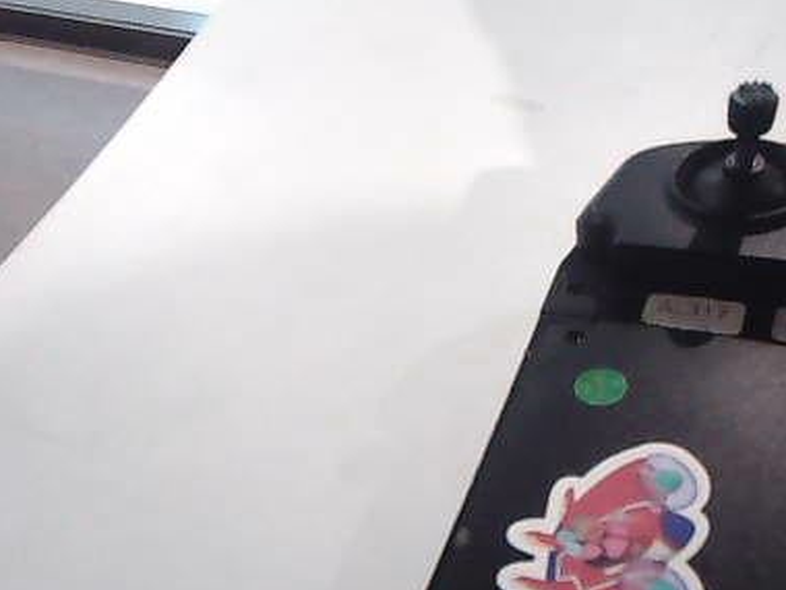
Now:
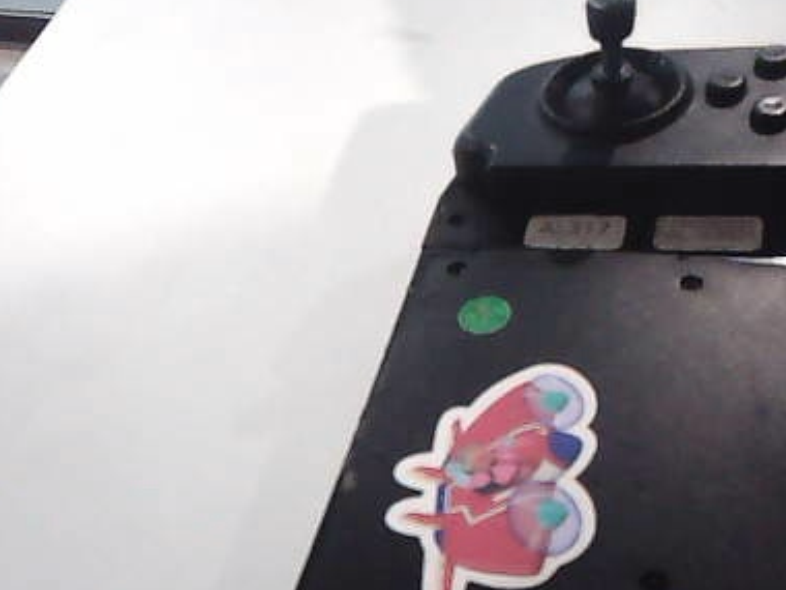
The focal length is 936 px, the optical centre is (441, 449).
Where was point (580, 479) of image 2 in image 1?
[691, 562]
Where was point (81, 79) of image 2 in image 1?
[209, 118]
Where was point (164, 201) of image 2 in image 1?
[282, 244]
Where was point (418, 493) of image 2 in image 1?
[530, 558]
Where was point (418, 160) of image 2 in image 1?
[525, 225]
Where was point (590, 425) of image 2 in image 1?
[703, 509]
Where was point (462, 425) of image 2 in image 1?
[575, 494]
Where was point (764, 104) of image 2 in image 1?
out of view
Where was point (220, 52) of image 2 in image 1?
[342, 103]
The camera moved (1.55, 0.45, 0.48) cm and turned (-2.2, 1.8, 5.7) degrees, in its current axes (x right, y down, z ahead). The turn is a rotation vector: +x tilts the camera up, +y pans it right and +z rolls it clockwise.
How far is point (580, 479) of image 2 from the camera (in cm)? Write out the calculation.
Match in image 1: (691, 562)
Lens distortion: small
Corrected for the turn = (691, 562) rotated by (2.2, -1.8, -5.7) degrees = (667, 501)
Disparity in x = 667 − 580 = 87 px
Pixels from centre = 667 − 441 = 226 px
Depth = (focal length × move right − pixels from centre × move ahead) ÷ disparity = (936 × 1.55 − 226 × 0.48) ÷ 87 = (1450.8 − 108.48) ÷ 87 = 1342.32 ÷ 87 = 15.4 cm
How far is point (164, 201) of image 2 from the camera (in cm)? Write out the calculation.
Match in image 1: (282, 244)
Lens distortion: small
Corrected for the turn = (282, 244) rotated by (2.2, -1.8, -5.7) degrees = (228, 223)
Disparity in x = 228 − 164 = 64 px
Pixels from centre = 228 − 441 = -213 px
Depth = (focal length × move right − pixels from centre × move ahead) ÷ disparity = (936 × 1.55 − (-213) × 0.48) ÷ 64 = (1450.8 − (-102.24)) ÷ 64 = 1553.04 ÷ 64 = 24.3 cm
